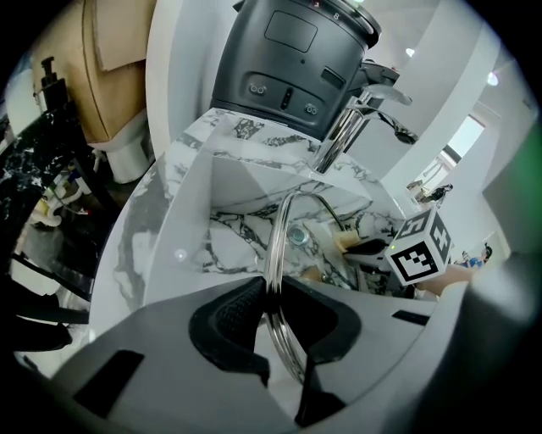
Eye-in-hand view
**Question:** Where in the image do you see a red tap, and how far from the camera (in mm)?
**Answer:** Red tap not visible

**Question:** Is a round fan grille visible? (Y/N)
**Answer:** N

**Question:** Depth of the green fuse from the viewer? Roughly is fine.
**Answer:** No green fuse in view

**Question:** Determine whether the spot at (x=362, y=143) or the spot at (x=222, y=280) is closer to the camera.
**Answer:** The spot at (x=222, y=280)

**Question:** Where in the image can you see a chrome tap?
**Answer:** (x=347, y=127)

